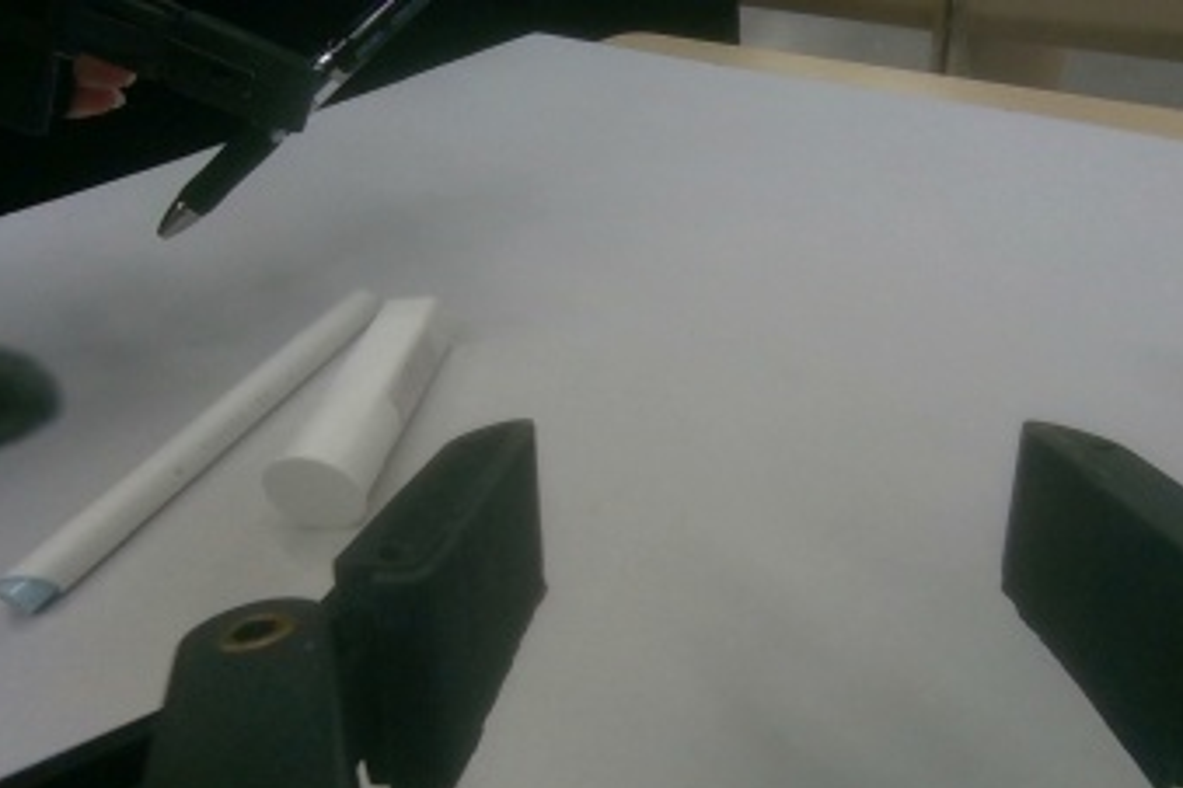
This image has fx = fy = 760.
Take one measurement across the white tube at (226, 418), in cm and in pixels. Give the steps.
True size ≈ 14.3 cm
Endpoints: (11, 604), (371, 295)
Size in the image = √((371 - 11)² + (604 - 295)²) = 474 px
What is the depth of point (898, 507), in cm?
19.7
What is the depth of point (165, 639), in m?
0.19
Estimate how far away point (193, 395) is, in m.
0.27
